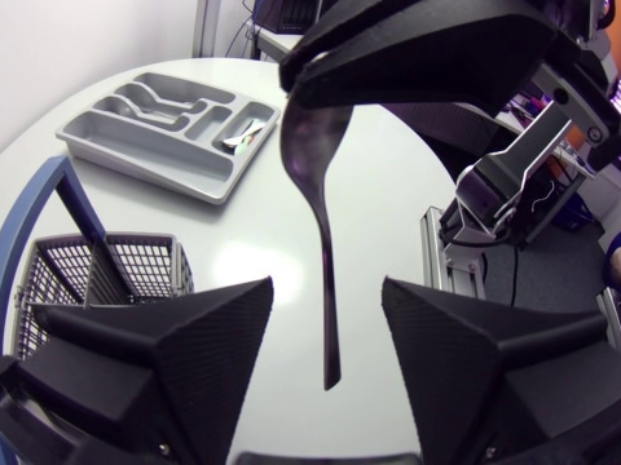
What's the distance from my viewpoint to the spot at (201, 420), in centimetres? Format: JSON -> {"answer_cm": 6}
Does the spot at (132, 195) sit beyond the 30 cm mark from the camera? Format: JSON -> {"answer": true}
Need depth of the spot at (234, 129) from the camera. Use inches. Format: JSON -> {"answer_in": 20}
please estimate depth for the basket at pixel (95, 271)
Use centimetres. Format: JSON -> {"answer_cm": 19}
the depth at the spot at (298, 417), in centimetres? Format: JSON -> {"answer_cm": 25}
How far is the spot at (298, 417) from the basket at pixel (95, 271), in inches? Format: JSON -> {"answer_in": 9}
